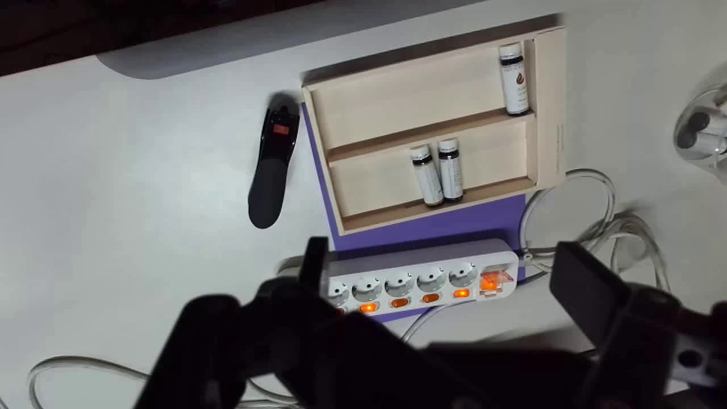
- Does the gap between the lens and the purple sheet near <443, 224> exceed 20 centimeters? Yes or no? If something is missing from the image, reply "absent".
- Yes.
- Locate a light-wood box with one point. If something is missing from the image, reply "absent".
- <550, 108>
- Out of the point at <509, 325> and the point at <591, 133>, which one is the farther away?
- The point at <509, 325>.
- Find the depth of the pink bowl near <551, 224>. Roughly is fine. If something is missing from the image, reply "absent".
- absent
